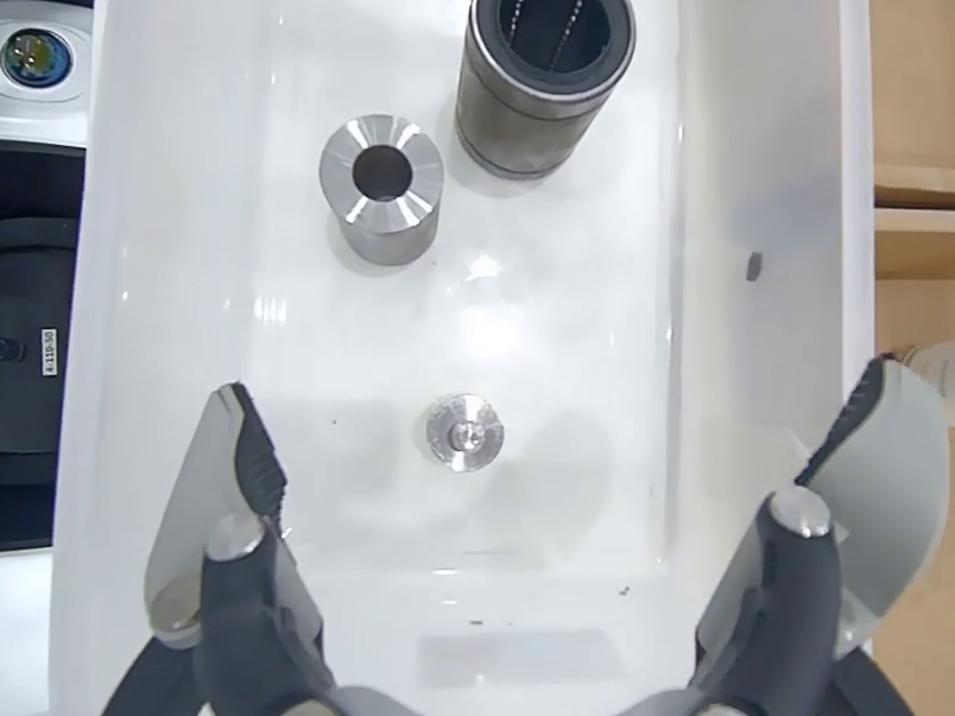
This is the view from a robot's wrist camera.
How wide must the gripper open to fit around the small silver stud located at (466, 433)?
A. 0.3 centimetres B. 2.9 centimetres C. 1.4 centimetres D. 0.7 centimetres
B.
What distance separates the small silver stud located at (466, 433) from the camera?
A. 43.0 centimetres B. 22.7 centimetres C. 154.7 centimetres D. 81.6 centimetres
B.
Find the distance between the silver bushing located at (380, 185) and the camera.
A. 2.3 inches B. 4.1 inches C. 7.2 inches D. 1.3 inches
C.
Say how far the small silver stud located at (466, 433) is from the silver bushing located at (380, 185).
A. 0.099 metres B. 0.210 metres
A.
